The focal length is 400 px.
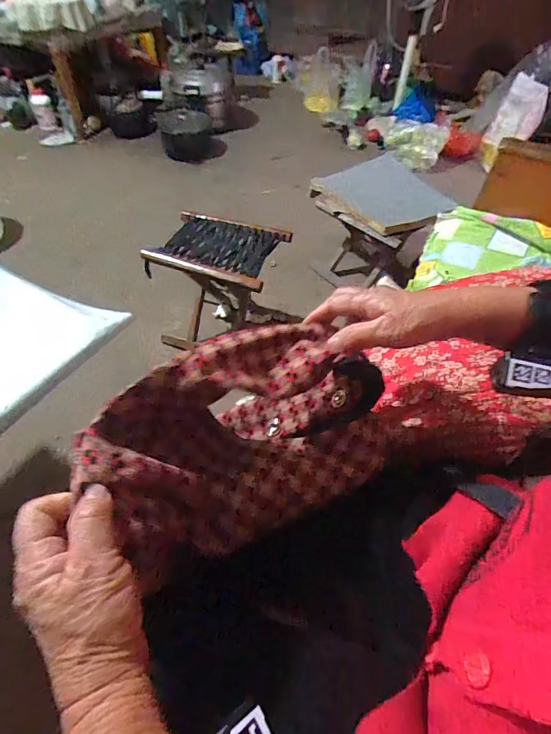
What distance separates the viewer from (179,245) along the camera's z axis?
0.98 meters

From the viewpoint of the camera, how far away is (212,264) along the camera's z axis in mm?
959

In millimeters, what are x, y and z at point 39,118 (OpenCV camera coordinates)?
(-1178, -1244, 2016)

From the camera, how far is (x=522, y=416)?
46.9 cm

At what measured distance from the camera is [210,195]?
6.853 ft

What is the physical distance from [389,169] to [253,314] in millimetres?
650

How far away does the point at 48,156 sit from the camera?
5.989ft

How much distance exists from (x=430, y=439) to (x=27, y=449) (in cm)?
86.8

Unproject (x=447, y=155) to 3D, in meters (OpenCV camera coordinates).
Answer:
(0.934, -1.151, 2.189)

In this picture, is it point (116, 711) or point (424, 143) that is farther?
point (424, 143)

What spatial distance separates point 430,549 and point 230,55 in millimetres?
2554

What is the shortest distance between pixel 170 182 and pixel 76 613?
6.815 feet

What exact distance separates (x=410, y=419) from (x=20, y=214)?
5.837 ft

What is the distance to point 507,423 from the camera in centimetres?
46.4

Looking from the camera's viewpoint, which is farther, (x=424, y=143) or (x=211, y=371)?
(x=424, y=143)

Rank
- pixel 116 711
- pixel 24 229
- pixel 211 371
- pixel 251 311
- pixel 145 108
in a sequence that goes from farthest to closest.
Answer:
1. pixel 145 108
2. pixel 24 229
3. pixel 251 311
4. pixel 211 371
5. pixel 116 711

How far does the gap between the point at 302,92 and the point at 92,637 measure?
286.1cm

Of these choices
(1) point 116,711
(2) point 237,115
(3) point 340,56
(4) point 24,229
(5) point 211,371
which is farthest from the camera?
(3) point 340,56

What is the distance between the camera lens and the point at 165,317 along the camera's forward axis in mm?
1267

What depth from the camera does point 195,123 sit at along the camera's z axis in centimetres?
181.2

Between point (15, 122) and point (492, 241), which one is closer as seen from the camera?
point (492, 241)

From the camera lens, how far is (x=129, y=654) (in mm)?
213

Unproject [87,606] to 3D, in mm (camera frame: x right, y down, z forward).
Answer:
(-99, 127, 214)
